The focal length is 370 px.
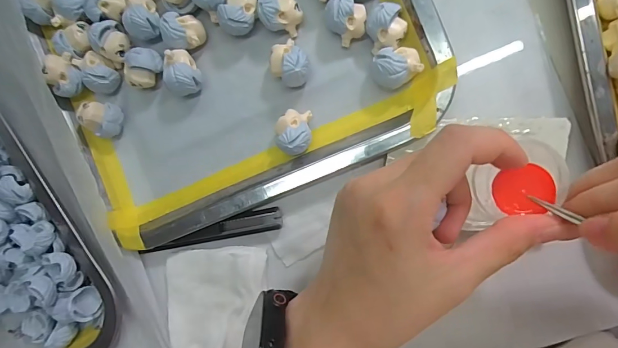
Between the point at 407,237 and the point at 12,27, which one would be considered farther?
the point at 12,27

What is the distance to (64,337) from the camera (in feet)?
0.901

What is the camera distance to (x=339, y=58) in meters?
0.240

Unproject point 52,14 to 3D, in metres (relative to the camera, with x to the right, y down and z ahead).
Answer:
(-0.180, -0.112, 0.260)

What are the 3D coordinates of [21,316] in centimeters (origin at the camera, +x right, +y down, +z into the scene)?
(-22.0, 10.9, 28.4)

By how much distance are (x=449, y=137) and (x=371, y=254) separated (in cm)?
5.6

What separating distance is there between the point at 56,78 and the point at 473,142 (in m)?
0.260

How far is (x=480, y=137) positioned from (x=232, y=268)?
18.1 cm

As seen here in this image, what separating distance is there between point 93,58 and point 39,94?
45 millimetres

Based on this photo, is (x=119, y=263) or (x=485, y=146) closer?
(x=485, y=146)

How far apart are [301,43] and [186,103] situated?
0.295 feet

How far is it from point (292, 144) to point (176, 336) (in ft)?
0.530

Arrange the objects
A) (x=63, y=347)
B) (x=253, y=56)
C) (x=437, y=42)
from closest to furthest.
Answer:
(x=437, y=42), (x=253, y=56), (x=63, y=347)

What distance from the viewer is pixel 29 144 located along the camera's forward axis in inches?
10.61

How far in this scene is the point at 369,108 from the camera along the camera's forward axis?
243 mm

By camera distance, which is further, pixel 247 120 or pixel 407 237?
pixel 247 120

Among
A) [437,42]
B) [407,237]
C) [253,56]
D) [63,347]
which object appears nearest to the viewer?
[407,237]

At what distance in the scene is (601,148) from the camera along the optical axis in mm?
207

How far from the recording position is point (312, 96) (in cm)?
24.4

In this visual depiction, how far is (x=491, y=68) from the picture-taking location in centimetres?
23.0

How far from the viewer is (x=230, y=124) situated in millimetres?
254

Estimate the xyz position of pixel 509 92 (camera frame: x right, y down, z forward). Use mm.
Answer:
(125, -51, 230)

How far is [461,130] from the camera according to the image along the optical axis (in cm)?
14.6
